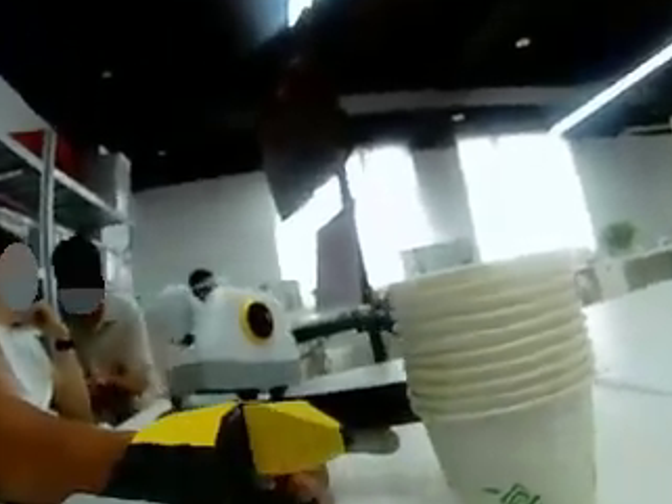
Distance of the surface at (490, 145) from the lens? The distance between the lens and the surface at (490, 145) is 549.8 cm.
In terms of distance from the camera, does the surface at (317, 323) exceed the surface at (568, 442)? yes
The surface at (545, 502) closer than 28 cm to the lens? yes
